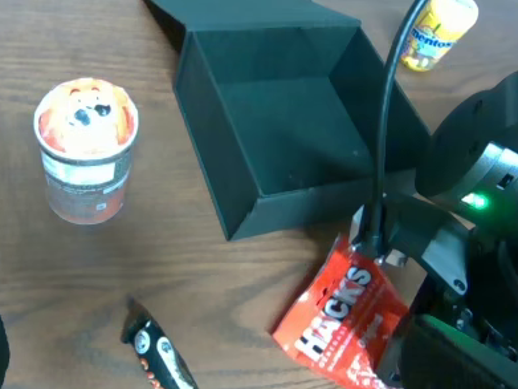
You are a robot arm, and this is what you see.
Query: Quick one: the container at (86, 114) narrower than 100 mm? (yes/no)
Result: yes
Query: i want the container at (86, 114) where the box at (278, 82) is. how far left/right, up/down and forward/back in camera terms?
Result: 170 mm right, then 67 mm up, then 194 mm forward
